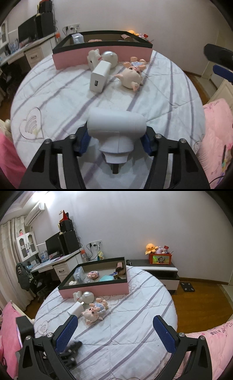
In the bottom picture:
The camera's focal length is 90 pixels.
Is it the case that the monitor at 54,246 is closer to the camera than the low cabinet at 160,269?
No
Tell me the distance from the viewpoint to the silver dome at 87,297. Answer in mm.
278 mm
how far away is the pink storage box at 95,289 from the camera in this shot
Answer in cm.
30.7 cm
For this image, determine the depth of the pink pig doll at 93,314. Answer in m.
0.230 m
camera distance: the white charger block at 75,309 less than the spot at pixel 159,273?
Yes
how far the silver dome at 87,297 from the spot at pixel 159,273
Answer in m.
1.090 m
